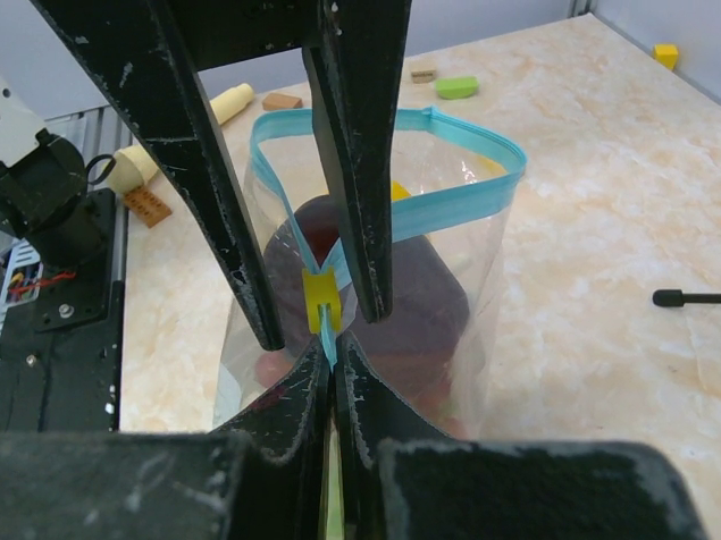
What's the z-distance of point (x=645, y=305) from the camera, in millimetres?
424
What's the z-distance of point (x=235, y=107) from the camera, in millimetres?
665
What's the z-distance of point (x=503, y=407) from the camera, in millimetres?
380
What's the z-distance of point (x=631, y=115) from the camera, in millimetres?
593
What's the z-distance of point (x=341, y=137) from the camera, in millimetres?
94
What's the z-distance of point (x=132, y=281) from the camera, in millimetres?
499
